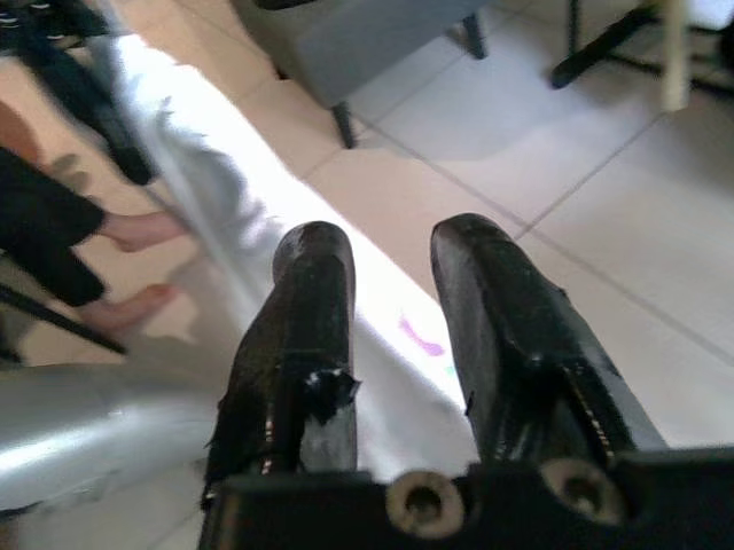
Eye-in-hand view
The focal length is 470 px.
### Report the point-to-point distance between point (561,148) and point (72,489). In inches, please.
40.2 in

### Report the point-to-point distance between point (460,481) and point (587,495). In inches, please.
0.8 in

### Report the point-to-point distance between point (631,319) and point (532,233). In inches, please.
9.6 in

### I'd like to know which is nearer the camera: point (587,495) or point (561,148).
point (587,495)

### Compared with point (344,495), is point (72,489) farther from the camera?
yes

### whether point (631,319) is farther from the viewer than point (460,481)
yes

### How far off is point (532,233) from whoever took this picture in inches?
36.5 in

